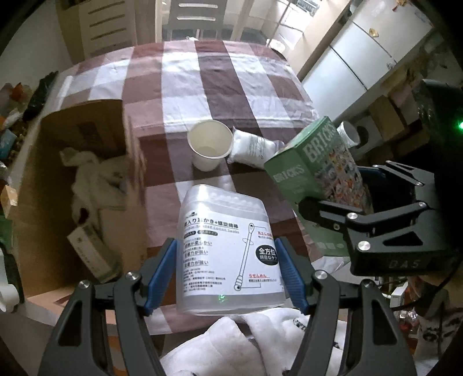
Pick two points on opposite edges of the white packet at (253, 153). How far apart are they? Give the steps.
True size ≈ 5.8 cm
Opposite edges: (250, 166), (259, 136)
Apparent size = √((259 - 250)² + (166 - 136)²) = 31 px
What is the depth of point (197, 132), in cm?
29.6
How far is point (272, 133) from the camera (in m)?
0.40
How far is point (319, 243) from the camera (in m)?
0.15
